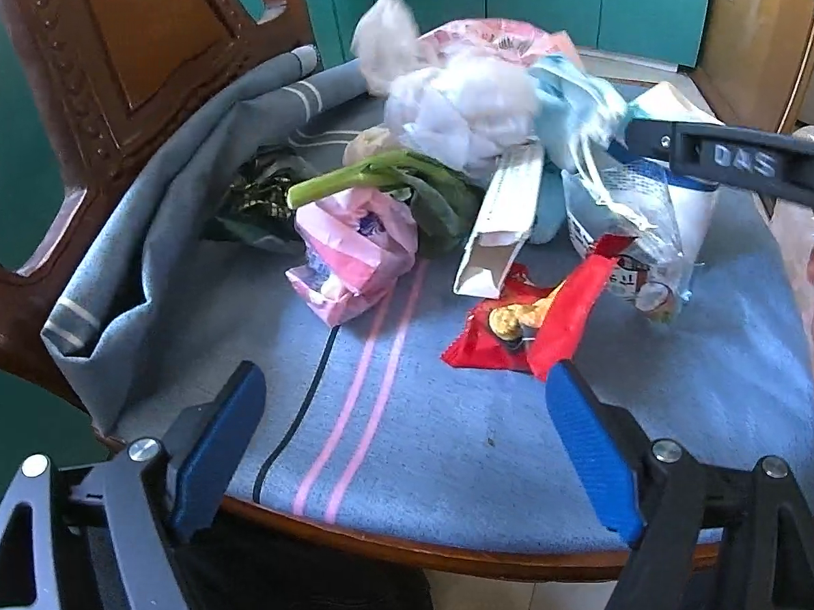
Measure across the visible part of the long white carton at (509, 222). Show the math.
Physical size ≈ 2.4 cm
Edges: (479, 211), (530, 231)
Apparent size = sqrt((530 - 479)^2 + (231 - 211)^2) = 55 px
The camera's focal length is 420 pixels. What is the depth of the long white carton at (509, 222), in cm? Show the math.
Distance = focal length * physical size / apparent size = 420 * 2.4 / 55 = 18.3 cm
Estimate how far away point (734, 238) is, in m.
0.21
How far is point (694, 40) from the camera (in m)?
1.16
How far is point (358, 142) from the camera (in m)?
0.25
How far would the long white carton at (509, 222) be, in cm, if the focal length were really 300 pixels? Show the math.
Distance = focal length * physical size / apparent size = 300 * 2.4 / 55 = 13.1 cm
